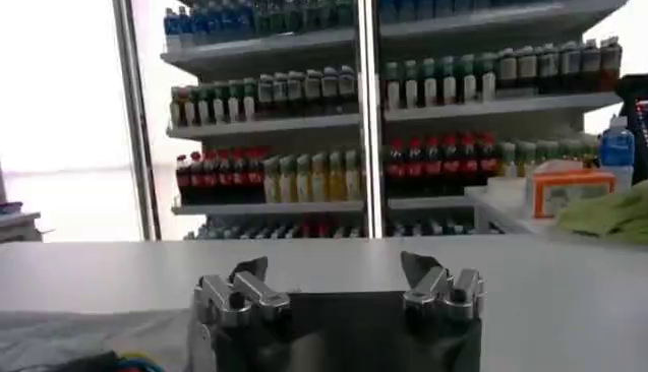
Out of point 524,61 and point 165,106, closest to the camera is point 524,61.
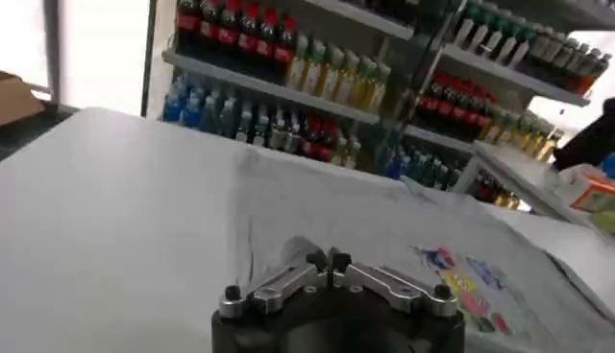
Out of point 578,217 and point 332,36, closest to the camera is point 578,217.
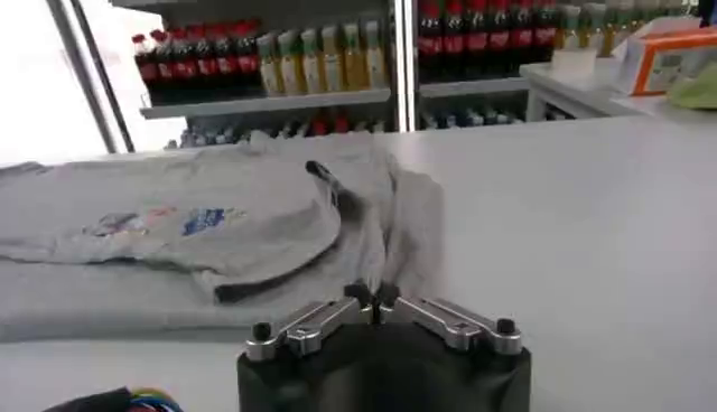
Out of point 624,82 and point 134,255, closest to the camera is point 134,255.
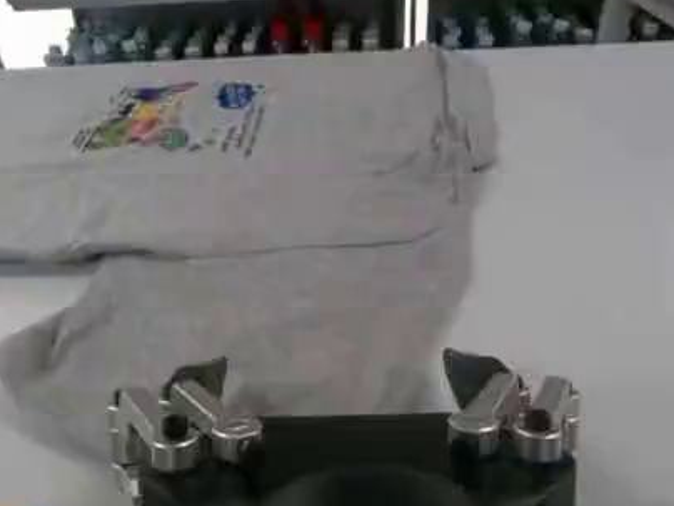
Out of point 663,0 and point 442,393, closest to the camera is point 442,393.
